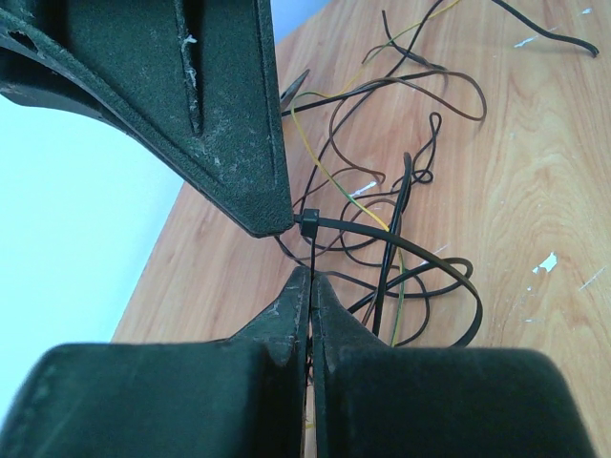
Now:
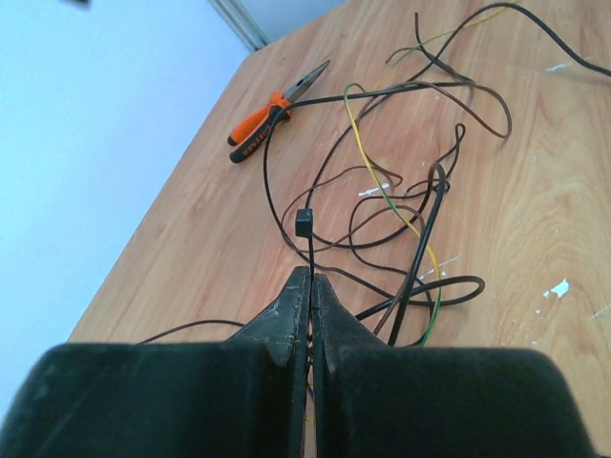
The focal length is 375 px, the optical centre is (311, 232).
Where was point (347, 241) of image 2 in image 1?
[339, 244]
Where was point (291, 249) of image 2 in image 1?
[290, 259]
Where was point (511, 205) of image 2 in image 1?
[493, 186]
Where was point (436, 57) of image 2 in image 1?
[408, 50]
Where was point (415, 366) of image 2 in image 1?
on the gripper
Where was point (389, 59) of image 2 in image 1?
[365, 59]
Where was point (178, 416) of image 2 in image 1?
on the gripper
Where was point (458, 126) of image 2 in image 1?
[433, 115]
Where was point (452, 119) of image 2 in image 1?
[429, 109]
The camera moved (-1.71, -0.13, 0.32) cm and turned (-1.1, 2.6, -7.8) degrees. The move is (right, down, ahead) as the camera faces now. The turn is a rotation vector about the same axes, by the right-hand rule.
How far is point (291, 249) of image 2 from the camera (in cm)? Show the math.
Match in image 1: (290, 259)
Lens distortion: small
Without the rotation = (290, 259) rotated by (1.1, -2.6, 7.8) degrees = (270, 248)
Disparity in x = 270 - 291 = -21 px
Pixels from centre = 270 - 311 = -41 px
Depth = (focal length · move right - pixels from centre · move ahead) / disparity = (375 · (-1.71) - (-41) · 0.32) / (-21) = (-641.25 - (-13.12)) / (-21) = -628.13 / (-21) = 29.9 cm
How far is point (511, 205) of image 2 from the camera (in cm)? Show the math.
Match in image 1: (493, 186)
Lens distortion: small
Without the rotation = (493, 186) rotated by (1.1, -2.6, 7.8) degrees = (478, 203)
Disparity in x = 478 - 511 = -33 px
Pixels from centre = 478 - 311 = 167 px
Depth = (focal length · move right - pixels from centre · move ahead) / disparity = (375 · (-1.71) - 167 · 0.32) / (-33) = (-641.25 - 53.44) / (-33) = -694.69 / (-33) = 21.1 cm
